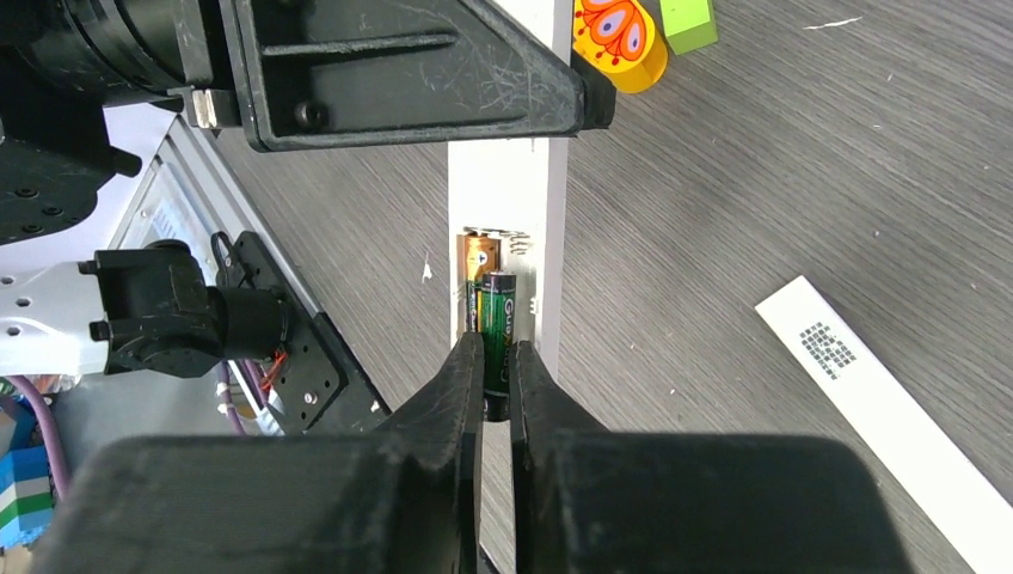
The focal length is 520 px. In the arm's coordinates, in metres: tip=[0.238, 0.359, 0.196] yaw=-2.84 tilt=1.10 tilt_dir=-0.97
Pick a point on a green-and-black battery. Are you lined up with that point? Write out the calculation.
Green-and-black battery: pixel (498, 324)
Going straight down, the gripper lands at: (658, 353)
Error right in the picture ≈ 0.005 m (as if seen from straight overhead; perspective puts the point's pixel left of the landing spot)
Error up in the picture ≈ 0.006 m
Picture right, in the arm's axes = (cos(yaw), sin(yaw)) = (cos(-2.84), sin(-2.84)) = (-0.955, -0.297)
Picture up, in the arm's axes = (-sin(yaw), cos(yaw)) = (0.297, -0.955)
Move = error right × picture right + error up × picture up = 0.005 × (-0.955, -0.297) + 0.006 × (0.297, -0.955) = (-0.003, -0.007) m
Target = tip + move = (0.238, 0.359) + (-0.003, -0.007) = (0.235, 0.352) m
Distance to move = √((-0.003)² + (-0.007)²) = 0.008 m
Lined up (within 0.02 m)? 0.008 < 0.02, so yes
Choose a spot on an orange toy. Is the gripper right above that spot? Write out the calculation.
Orange toy: pixel (614, 46)
Going straight down, the gripper lands at: (658, 353)
Error right in the picture ≈ -0.008 m
Error up in the picture ≈ 0.176 m
Picture right, in the arm's axes = (cos(yaw), sin(yaw)) = (cos(-2.84), sin(-2.84)) = (-0.955, -0.297)
Picture up, in the arm's axes = (-sin(yaw), cos(yaw)) = (0.297, -0.955)
Move = error right × picture right + error up × picture up = -0.008 × (-0.955, -0.297) + 0.176 × (0.297, -0.955) = (0.060, -0.166) m
Target = tip + move = (0.238, 0.359) + (0.060, -0.166) = (0.298, 0.193) m
Distance to move = √(0.060² + (-0.166)²) = 0.177 m
Lined up (within 0.02 m)? 0.177 ≥ 0.02, so no
